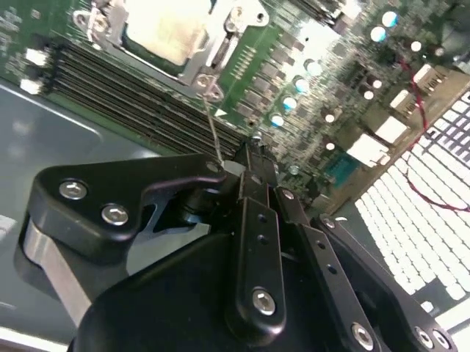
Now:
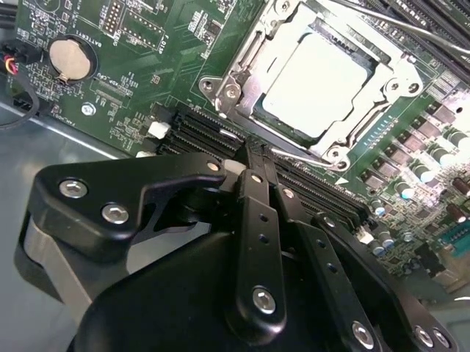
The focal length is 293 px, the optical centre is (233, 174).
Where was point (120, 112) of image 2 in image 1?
[11, 47]
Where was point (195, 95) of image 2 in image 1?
[73, 29]
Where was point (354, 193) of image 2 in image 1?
[234, 125]
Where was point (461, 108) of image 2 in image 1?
[308, 38]
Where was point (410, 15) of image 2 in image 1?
out of view
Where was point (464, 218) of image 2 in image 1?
[332, 145]
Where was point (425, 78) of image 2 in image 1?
[268, 8]
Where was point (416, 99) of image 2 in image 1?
[266, 29]
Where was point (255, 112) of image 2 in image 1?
[125, 42]
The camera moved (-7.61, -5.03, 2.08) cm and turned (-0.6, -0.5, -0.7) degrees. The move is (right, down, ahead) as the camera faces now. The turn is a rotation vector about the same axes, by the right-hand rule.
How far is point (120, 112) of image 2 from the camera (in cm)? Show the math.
In image 1: (11, 47)
Lens distortion: small
Without the rotation = (11, 47) rotated by (0.6, 0.5, 0.7) degrees = (16, 41)
Disparity in x = 16 − 120 = -104 px
Pixels from centre = 16 − 233 = -217 px
Depth = (focal length × move right − pixels from centre × move ahead) / disparity = (293 × (-7.61) − (-217) × 2.08) / (-104) = (-2229.73 − (-451.36)) / (-104) = -1778.37 / (-104) = 17.1 cm
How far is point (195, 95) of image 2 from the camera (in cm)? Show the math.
In image 1: (73, 29)
Lens distortion: small
Without the rotation = (73, 29) rotated by (0.6, 0.5, 0.7) degrees = (77, 24)
Disparity in x = 77 − 195 = -118 px
Pixels from centre = 77 − 233 = -156 px
Depth = (focal length × move right − pixels from centre × move ahead) / disparity = (293 × (-7.61) − (-156) × 2.08) / (-118) = (-2229.73 − (-324.48)) / (-118) = -1905.25 / (-118) = 16.1 cm
